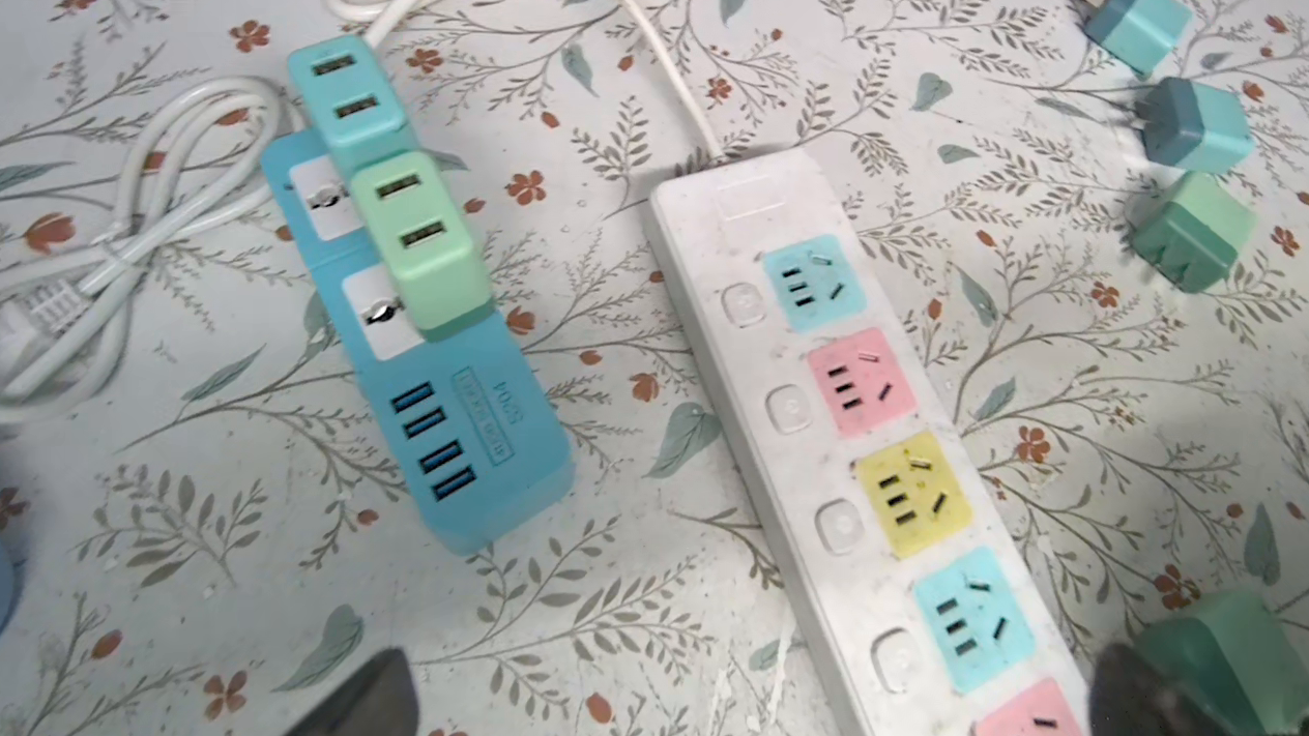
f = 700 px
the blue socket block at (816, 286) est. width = 33mm
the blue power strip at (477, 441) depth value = 229mm
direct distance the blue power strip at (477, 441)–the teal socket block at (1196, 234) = 331mm
